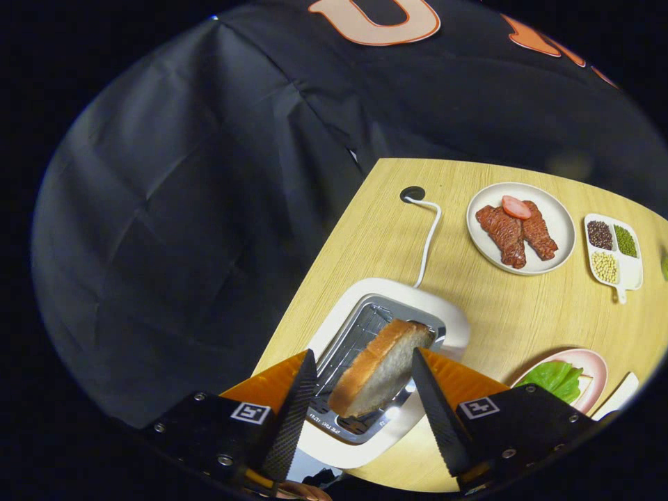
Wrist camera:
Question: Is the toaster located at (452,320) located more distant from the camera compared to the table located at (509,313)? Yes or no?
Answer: No

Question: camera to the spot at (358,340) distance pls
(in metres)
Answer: Close to 0.185m.

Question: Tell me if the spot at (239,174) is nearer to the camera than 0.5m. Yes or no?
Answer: No

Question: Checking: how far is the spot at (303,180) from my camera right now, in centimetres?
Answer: 85.6cm.

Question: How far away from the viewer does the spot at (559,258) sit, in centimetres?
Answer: 22.8cm.

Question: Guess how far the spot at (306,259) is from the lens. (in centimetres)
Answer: Maybe 105.8cm.

